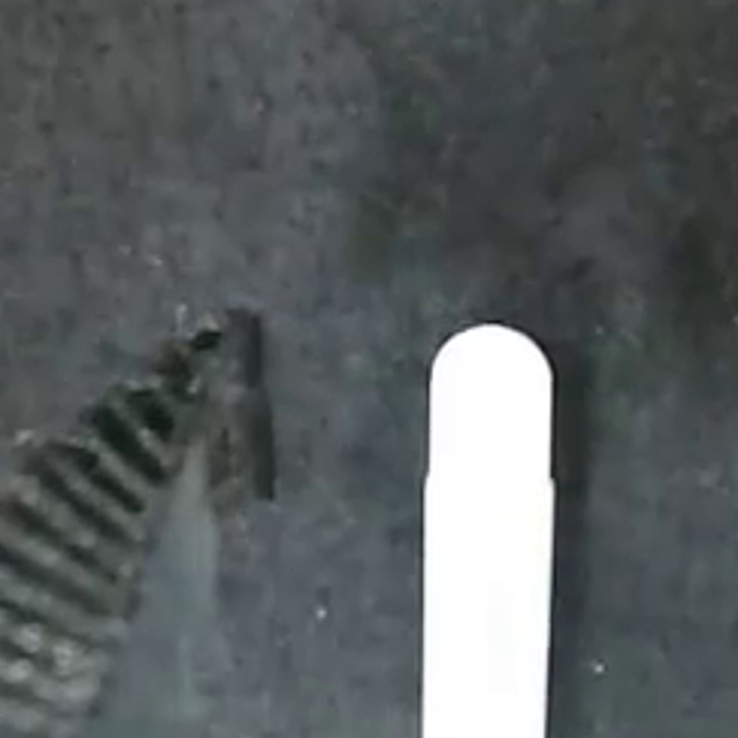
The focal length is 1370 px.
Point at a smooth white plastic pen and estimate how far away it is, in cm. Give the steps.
Position in the image: (488, 645)
Edges: (425, 617), (549, 620)
Span in the image = √((549 - 425)² + (620 - 617)²) = 124 px
Real span ≈ 1.4 cm
Depth = focal length · real span / span in the image = 1370 · 1.4 / 124 = 15.5 cm
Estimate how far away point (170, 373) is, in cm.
12.1
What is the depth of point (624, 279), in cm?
14.6
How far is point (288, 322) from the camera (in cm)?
15.3
